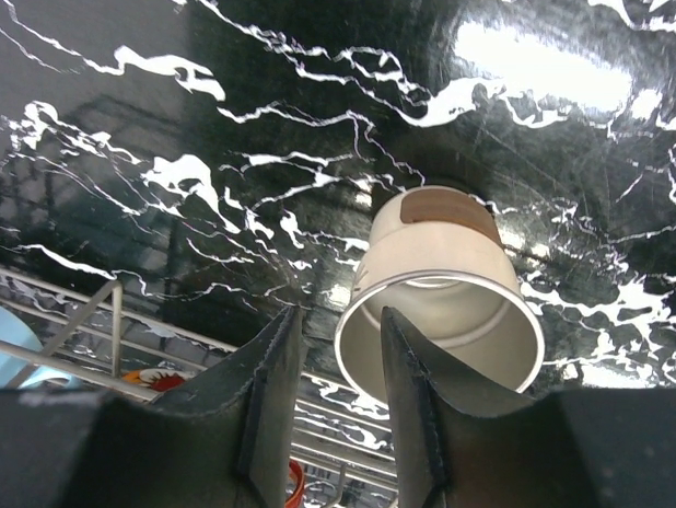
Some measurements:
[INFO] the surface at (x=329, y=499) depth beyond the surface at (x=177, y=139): 176 mm
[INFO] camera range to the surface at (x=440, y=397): 72 mm
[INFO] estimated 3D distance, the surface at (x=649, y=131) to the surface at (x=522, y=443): 197 mm
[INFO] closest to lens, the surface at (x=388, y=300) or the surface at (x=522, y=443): The surface at (x=522, y=443)
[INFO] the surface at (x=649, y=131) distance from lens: 182 mm
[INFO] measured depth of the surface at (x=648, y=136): 183 mm
